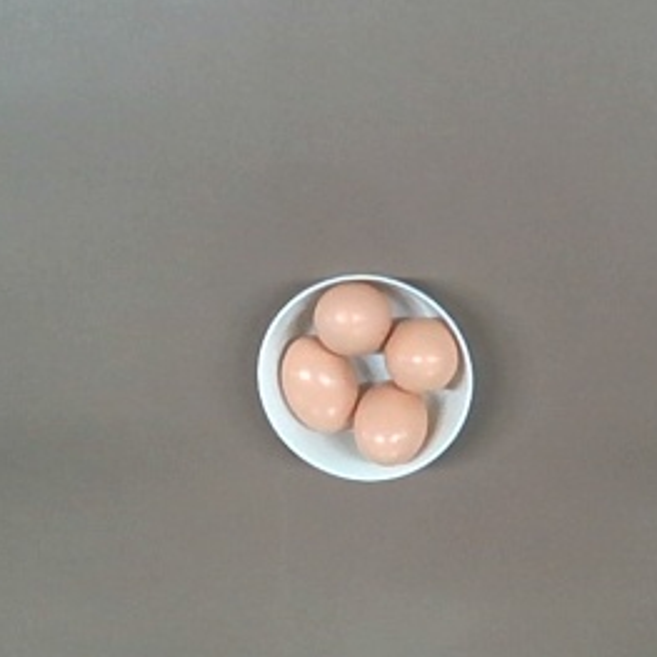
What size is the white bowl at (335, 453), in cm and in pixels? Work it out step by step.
Physical size ≈ 12.1 cm
Opposite edges: (289, 302), (441, 454)
Apparent size = √((441 - 289)² + (454 - 302)²) = 215 px
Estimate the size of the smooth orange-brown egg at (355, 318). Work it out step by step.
Physical size ≈ 4.0 cm
Opposite edges: (316, 318), (390, 318)
Apparent size = 390 - 316 = 74 px
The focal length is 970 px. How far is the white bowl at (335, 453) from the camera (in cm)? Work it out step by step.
Depth = focal length · physical size / apparent size = 970 · 12.1 / 215 = 54.6 cm
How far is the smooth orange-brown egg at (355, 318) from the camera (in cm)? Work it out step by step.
Depth = focal length · physical size / apparent size = 970 · 4.0 / 74 = 52.4 cm
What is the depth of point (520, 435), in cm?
58.6
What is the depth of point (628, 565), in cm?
60.6
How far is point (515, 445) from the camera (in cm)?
58.8
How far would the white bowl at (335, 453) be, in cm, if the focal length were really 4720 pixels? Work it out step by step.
Depth = focal length · physical size / apparent size = 4720 · 12.1 / 215 = 265.6 cm
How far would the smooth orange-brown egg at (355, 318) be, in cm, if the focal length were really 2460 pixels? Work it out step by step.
Depth = focal length · physical size / apparent size = 2460 · 4.0 / 74 = 133.0 cm
